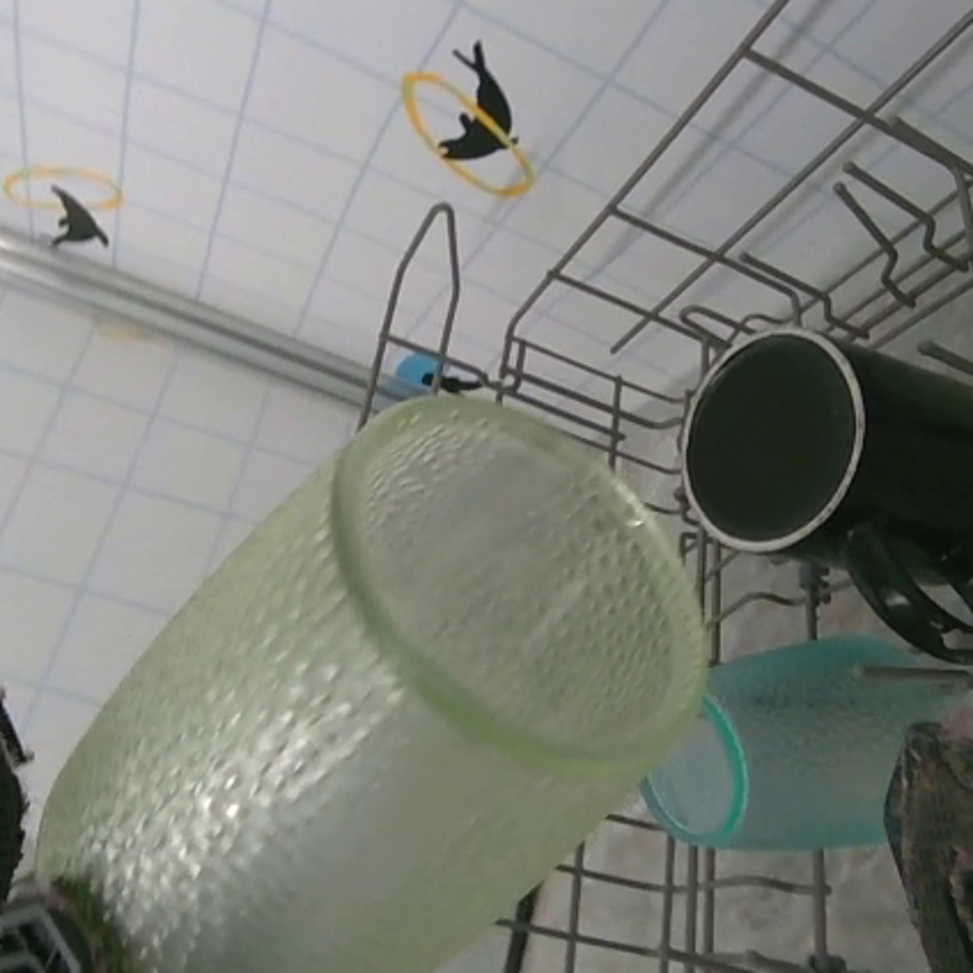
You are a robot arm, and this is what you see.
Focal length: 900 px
Listing the pale green pebbled cup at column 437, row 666 and the black mug by position from left to right, someone accidentally reversed the order. Which ended up first, the pale green pebbled cup or the black mug? Answer: The black mug.
If the arm must stay on the far side of the black mug from the pale green pebbled cup, which side of the black mug should it be on, right or left? Answer: Right.
Would a depth camera at this viewpoint give the black mug a greater depth reading than the pale green pebbled cup? Answer: Yes.
